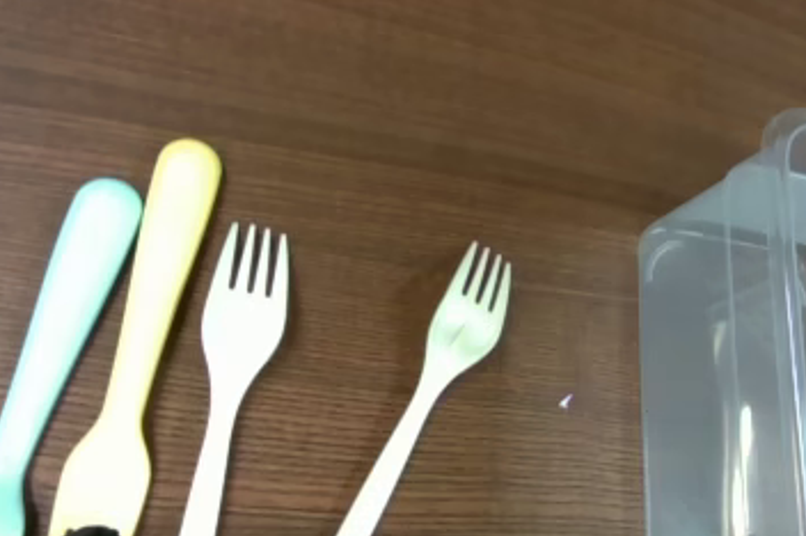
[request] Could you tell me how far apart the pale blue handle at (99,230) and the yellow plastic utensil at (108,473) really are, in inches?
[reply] 3 inches
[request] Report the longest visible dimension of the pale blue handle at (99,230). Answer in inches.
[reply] 4 inches
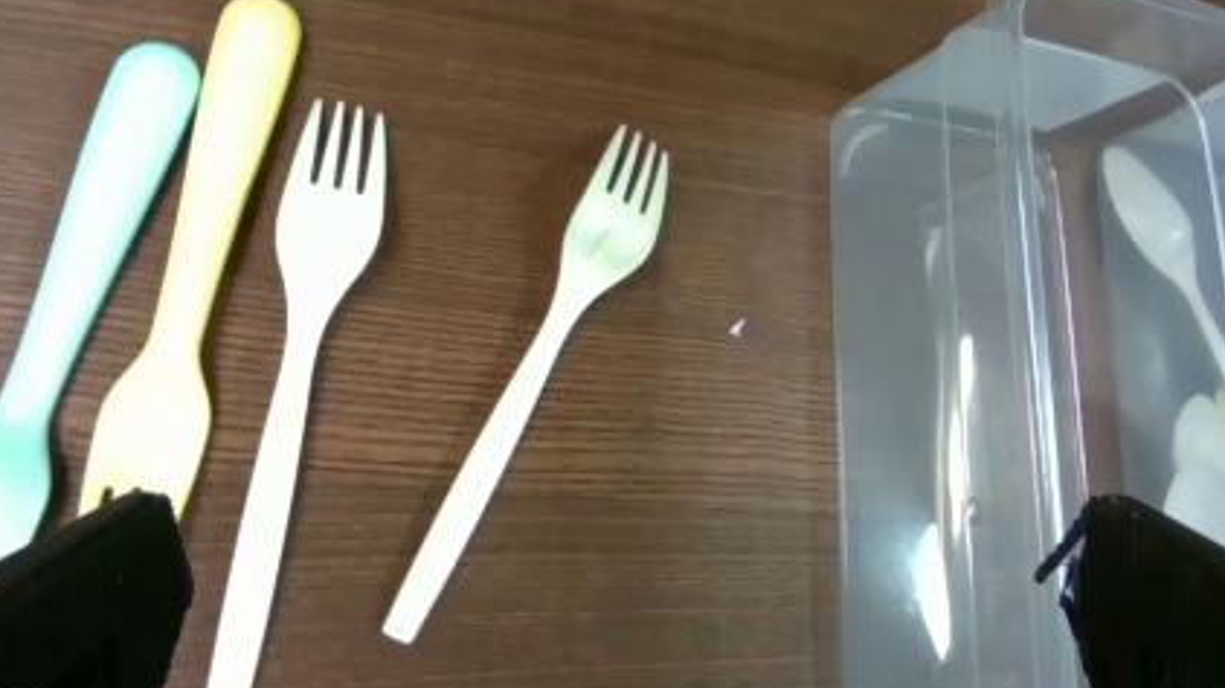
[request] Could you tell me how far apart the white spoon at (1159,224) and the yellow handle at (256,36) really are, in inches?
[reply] 13 inches
